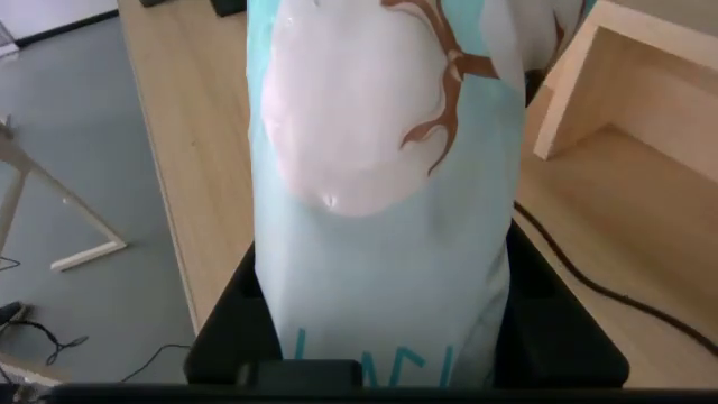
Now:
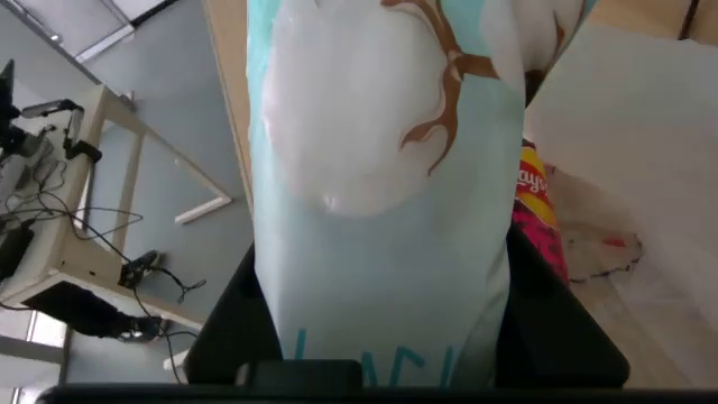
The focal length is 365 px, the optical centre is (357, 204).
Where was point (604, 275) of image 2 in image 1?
hidden
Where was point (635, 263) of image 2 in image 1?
hidden
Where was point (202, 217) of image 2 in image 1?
[89, 263]
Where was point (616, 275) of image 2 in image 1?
hidden
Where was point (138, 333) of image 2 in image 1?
out of view
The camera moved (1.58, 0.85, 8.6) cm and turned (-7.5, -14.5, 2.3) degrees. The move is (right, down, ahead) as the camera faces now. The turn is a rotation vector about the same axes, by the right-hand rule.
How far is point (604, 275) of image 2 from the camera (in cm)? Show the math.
In image 1: hidden, so can't triangulate
Depth ≈ 20.1 cm
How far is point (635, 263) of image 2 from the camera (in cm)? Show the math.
In image 1: hidden, so can't triangulate
Depth ≈ 19.8 cm
